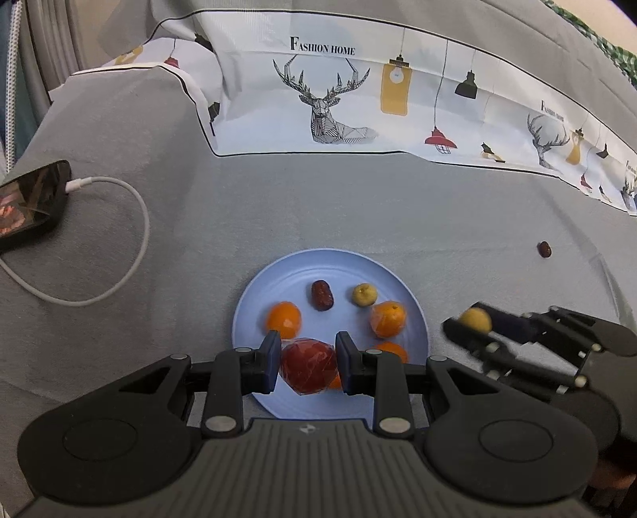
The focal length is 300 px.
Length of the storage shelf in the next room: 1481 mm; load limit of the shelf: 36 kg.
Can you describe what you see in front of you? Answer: A black gripper holds a shiny reddish item over a plate of small fruits on a grey cloth, with another gripper on the right and a phone with a cable on the left.
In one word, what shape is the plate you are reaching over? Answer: Round
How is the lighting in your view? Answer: Soft and fairly even
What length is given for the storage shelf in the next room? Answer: The storage shelf's length is given as 1481 mm.
distance from camera to the grey cloth @ x=397, y=207 in cm? Just the number. Answer: 42.7
Where along the depth axis is the spot at x=467, y=152, counting from the camera in cm? Just the number. Answer: 54.7
